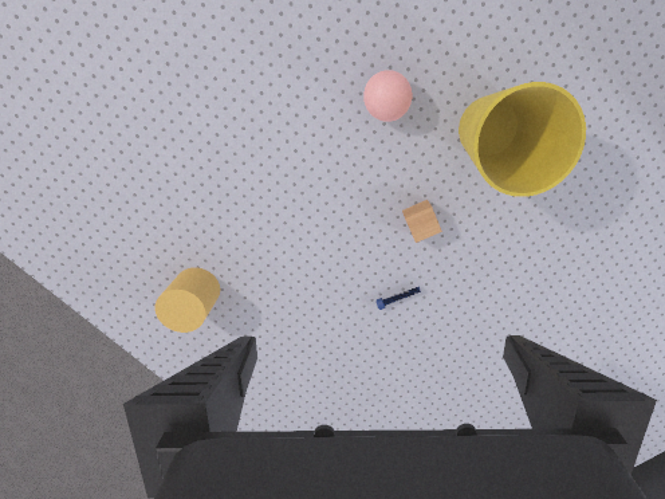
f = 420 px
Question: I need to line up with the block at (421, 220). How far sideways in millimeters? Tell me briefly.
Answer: Estimate: 55 millimeters right.

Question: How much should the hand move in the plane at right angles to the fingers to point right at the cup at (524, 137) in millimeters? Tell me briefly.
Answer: 148 millimeters right and 39 millimeters up.

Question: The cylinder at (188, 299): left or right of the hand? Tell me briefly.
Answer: It's left for the cylinder at (188, 299).

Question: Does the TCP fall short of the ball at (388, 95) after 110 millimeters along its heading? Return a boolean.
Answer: true

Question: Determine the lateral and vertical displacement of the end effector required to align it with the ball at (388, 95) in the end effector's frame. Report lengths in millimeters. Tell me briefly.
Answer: Move the gripper 19 millimeters right and 76 millimeters up.

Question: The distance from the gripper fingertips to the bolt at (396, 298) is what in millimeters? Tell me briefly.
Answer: Something like 313 millimeters.

